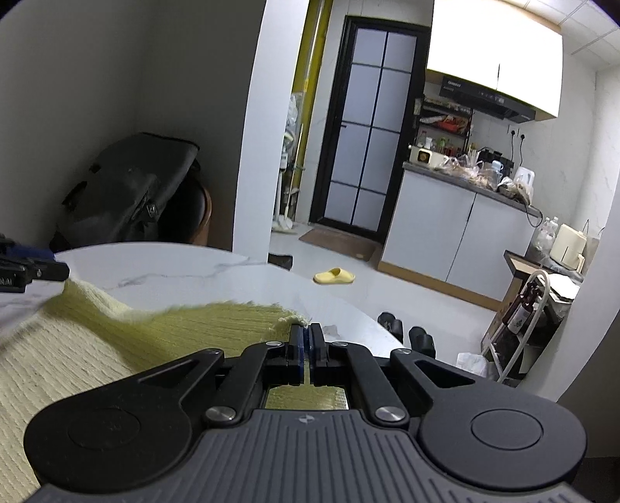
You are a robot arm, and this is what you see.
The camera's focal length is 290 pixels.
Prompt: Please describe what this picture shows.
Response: A black robotic gripper is positioned before a white table with a pale yellow-green cloth on it, with a kitchen area and a door in the background.

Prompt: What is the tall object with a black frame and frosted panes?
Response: A door

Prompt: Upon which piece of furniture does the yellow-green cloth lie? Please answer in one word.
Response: Table

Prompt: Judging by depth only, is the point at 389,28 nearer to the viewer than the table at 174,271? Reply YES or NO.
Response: NO

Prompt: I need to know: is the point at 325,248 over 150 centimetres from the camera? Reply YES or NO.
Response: YES

